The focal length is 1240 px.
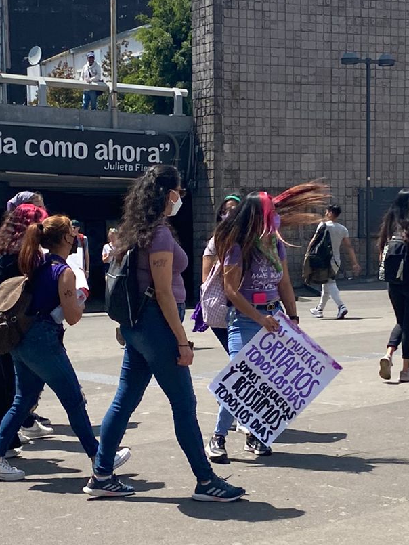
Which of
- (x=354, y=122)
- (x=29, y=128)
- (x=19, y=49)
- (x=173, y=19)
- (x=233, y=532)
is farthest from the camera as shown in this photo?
(x=19, y=49)

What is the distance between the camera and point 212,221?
1082 inches

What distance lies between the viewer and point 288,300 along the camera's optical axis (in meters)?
8.50

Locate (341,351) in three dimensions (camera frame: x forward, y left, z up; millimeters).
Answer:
(14423, -1600, -916)

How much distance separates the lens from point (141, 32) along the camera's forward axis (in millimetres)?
55914

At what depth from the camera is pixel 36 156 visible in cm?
2418

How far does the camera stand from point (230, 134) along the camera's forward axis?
89.4 feet

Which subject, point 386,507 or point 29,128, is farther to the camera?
point 29,128

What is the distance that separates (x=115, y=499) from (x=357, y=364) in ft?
20.5

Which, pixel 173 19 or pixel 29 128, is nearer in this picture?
pixel 29 128

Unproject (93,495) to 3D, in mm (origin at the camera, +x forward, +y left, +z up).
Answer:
(7119, 640, -1285)

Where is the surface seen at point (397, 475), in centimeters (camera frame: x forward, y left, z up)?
(752, -118, -124)

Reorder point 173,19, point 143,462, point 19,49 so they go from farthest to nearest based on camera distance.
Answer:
point 19,49
point 173,19
point 143,462

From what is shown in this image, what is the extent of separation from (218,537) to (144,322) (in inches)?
52.9

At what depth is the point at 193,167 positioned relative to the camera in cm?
2739

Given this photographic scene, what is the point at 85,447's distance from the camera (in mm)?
7441

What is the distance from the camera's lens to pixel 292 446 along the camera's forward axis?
8591 millimetres

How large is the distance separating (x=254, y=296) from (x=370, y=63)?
69.2ft

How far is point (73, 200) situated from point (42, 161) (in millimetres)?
7386

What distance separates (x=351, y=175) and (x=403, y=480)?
21.6m

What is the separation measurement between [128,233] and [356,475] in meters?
2.08

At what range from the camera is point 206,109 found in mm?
27271

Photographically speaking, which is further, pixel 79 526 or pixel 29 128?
pixel 29 128
